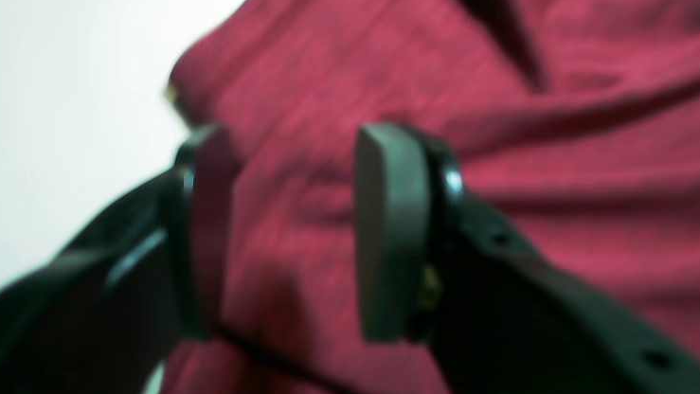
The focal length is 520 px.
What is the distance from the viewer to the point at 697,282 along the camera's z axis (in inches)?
6.77

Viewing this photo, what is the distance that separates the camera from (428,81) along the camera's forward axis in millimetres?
185

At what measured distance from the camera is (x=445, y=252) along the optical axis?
0.092 m

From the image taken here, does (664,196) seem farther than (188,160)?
Yes

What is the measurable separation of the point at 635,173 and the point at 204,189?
0.149 meters

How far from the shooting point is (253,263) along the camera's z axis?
0.155 metres

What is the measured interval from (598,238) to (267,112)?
0.114 metres

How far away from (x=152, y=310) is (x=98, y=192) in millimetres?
90

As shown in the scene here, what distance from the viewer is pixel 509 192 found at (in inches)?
6.77

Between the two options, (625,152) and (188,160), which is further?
(625,152)

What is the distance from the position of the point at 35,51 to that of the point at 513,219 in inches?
6.93

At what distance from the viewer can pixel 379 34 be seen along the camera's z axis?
0.627 ft

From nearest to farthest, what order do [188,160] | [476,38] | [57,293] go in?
1. [57,293]
2. [188,160]
3. [476,38]

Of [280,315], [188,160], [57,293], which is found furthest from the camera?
[280,315]

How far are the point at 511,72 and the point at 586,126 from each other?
3.1 centimetres

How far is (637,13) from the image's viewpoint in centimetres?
20.4

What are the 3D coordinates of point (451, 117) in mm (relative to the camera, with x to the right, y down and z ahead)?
(34, -27, 180)

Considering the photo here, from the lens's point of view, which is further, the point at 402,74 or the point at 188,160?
the point at 402,74

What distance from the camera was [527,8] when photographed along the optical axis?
19.3 cm

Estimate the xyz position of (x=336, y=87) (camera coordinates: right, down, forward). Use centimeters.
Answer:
(-0.5, -3.8, 17.9)

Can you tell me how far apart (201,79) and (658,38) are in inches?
6.68

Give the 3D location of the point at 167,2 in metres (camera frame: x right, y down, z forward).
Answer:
(-0.070, -0.074, 0.189)

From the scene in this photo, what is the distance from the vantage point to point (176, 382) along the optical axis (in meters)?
0.140
